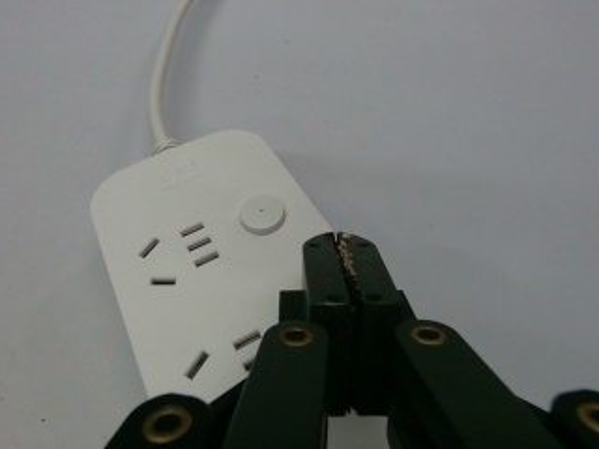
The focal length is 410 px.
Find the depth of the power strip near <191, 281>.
115 millimeters.
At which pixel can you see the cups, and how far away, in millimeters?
I can't tell, because I don't see any cups.
